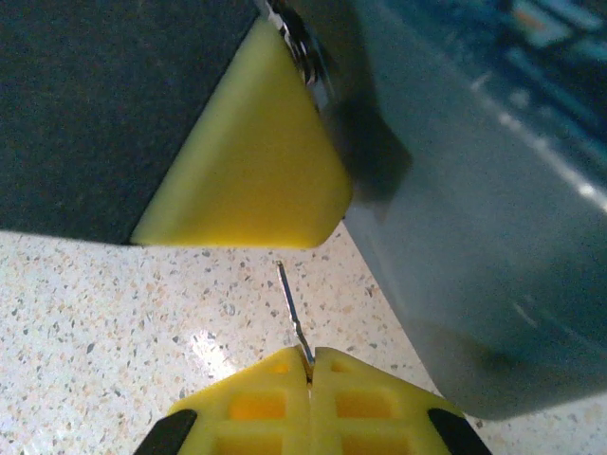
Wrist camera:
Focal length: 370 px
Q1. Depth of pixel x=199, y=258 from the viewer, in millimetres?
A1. 173

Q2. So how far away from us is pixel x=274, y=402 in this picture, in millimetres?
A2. 71

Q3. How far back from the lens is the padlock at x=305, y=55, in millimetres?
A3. 91

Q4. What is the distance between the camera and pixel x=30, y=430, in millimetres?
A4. 172

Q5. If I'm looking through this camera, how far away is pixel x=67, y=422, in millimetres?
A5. 167

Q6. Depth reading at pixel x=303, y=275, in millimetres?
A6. 152

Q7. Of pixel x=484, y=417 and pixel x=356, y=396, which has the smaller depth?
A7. pixel x=356, y=396

